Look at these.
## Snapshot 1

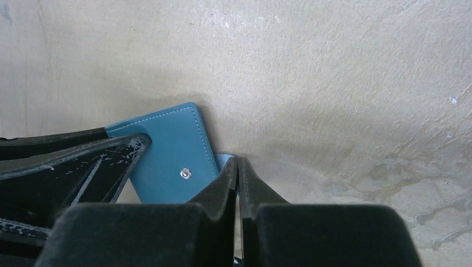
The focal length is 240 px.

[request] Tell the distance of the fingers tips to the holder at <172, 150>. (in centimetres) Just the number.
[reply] 6.1
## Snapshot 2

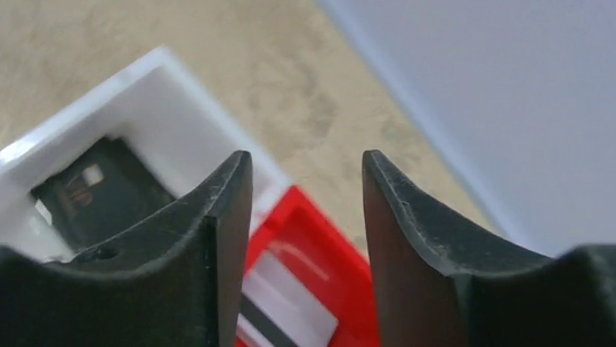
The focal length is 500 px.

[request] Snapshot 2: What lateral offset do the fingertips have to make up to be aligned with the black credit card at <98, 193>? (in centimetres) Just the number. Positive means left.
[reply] +13.4
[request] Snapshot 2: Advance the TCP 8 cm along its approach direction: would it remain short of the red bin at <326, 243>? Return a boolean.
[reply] false
